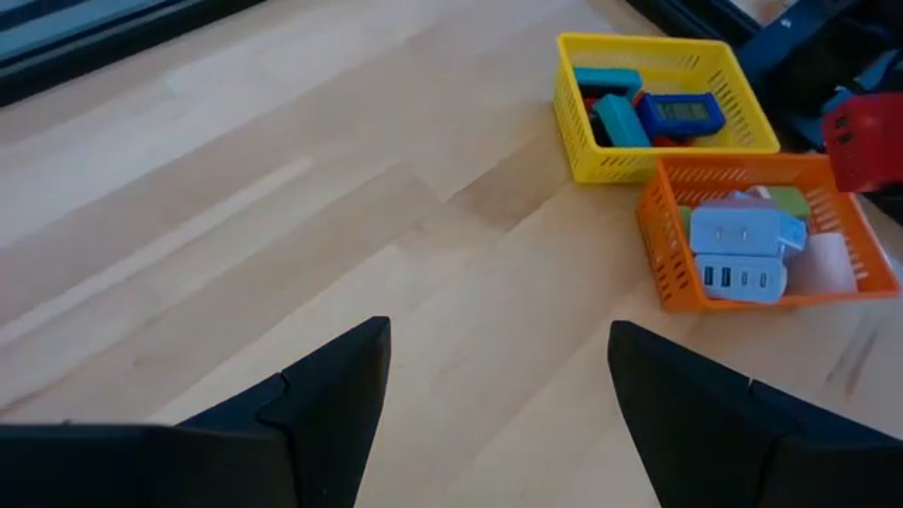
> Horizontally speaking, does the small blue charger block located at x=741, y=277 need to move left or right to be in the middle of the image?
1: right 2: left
2
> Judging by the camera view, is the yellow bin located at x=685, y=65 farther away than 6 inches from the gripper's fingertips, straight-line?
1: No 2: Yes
2
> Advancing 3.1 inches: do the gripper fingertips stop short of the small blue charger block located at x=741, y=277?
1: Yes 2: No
1
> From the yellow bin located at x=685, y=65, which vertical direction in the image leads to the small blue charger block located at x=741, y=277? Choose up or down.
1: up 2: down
2
